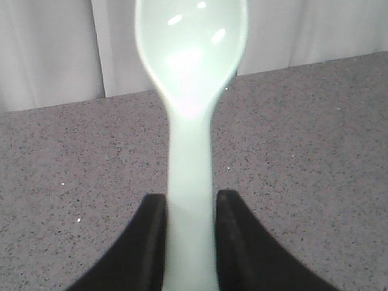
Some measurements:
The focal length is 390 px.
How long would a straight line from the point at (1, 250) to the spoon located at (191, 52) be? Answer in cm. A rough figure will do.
About 39 centimetres.
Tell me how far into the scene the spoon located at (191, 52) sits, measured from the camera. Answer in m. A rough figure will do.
About 0.13 metres.
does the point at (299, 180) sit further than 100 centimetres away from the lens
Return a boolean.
False
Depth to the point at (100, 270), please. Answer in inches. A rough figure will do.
About 3 inches.
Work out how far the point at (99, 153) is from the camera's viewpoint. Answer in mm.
About 536 millimetres.
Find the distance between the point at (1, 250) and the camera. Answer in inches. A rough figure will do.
About 17 inches.
